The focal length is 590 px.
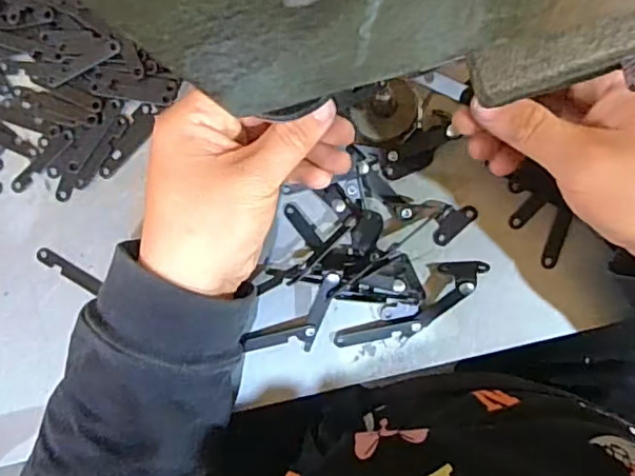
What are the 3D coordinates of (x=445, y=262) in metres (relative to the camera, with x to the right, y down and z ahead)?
(0.075, 0.014, 0.344)

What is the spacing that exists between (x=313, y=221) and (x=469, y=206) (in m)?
0.092

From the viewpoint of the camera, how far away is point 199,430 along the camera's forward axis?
304 millimetres

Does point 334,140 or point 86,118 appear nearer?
point 334,140

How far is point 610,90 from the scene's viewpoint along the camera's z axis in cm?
24.1

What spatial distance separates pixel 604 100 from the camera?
242 mm

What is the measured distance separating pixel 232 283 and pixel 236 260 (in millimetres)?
21

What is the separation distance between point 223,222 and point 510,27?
14.5 cm

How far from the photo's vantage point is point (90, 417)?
28.1 cm

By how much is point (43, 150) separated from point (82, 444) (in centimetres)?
18.5

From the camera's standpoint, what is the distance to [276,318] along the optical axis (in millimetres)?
355

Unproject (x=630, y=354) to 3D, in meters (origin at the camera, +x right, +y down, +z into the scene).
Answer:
(0.262, 0.098, 0.487)

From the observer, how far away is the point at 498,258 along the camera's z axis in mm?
338

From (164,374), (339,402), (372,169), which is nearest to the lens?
(164,374)

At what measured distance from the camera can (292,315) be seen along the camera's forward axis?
13.94 inches

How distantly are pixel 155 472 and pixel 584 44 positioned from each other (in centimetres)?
25.7

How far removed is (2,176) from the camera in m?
0.374

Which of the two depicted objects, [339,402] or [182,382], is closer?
[182,382]

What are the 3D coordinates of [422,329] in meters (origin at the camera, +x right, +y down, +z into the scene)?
(0.062, 0.053, 0.345)

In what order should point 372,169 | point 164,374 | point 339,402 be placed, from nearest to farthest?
point 164,374 → point 372,169 → point 339,402

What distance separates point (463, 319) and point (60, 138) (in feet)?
0.873

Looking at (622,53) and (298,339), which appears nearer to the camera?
(622,53)

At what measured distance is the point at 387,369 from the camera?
0.349m
